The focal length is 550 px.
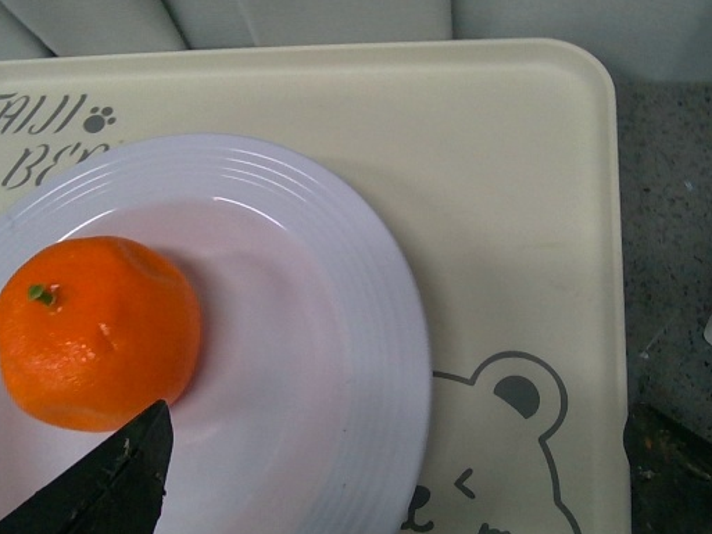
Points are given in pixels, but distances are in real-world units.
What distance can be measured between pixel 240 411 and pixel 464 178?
0.464ft

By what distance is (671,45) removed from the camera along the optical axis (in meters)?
0.252

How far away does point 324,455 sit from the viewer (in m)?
0.191

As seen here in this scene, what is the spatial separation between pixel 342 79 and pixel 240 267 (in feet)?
0.380

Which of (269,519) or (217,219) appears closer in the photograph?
(269,519)

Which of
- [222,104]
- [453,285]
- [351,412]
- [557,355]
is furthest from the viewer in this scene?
[222,104]

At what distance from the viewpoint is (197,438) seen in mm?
218

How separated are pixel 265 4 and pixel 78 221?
13.6 centimetres

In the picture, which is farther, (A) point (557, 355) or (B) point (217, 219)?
(B) point (217, 219)

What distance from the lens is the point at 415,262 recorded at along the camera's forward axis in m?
0.239

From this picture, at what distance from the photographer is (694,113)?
9.93 inches

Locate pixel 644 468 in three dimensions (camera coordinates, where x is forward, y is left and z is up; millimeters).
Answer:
(81, -43, -30)

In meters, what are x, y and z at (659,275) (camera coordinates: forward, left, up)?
(0.221, -0.121, -0.003)

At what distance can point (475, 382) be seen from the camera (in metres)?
0.211

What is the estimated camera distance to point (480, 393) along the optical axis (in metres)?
0.209

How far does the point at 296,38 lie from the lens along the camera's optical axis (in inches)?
11.40

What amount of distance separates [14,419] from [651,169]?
29.1 cm

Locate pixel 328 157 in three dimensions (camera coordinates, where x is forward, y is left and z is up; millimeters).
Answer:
(273, 14, 53)

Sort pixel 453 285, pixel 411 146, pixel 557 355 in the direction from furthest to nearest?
pixel 411 146
pixel 453 285
pixel 557 355

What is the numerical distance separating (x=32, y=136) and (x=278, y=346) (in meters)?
0.210

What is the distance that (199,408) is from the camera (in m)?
0.224

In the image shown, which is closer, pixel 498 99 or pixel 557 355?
pixel 557 355

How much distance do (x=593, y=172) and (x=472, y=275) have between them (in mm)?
70
